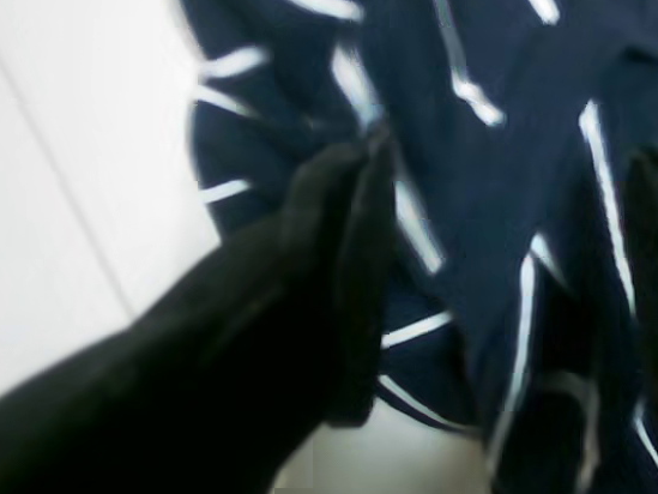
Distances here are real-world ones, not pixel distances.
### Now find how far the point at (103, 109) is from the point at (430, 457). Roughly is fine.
6 in

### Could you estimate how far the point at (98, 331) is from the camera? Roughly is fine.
9 in

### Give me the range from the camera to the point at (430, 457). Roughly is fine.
8 in

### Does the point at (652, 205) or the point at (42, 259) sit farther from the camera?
The point at (42, 259)

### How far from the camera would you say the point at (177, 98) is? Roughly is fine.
10 in

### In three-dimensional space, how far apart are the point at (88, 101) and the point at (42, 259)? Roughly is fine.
2 in

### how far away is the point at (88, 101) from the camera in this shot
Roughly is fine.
10 in

